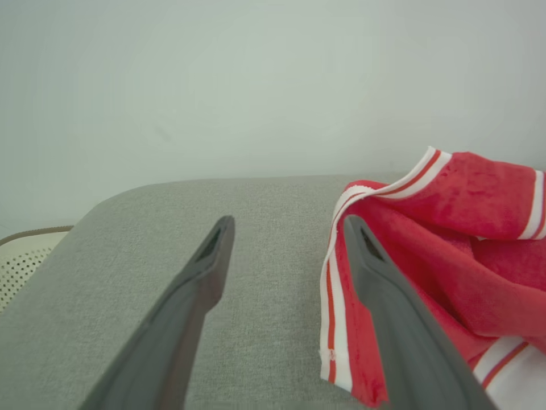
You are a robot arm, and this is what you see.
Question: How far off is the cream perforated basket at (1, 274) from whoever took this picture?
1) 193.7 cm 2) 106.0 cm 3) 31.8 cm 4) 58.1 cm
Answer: 4

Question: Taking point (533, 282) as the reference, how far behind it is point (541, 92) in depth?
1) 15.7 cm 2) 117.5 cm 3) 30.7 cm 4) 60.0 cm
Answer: 3

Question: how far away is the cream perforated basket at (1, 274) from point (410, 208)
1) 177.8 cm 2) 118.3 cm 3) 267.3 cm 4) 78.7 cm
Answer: 4

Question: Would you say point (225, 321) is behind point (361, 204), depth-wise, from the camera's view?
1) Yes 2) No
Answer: 1

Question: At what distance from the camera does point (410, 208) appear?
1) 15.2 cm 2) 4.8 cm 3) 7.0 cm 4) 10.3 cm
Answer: 1

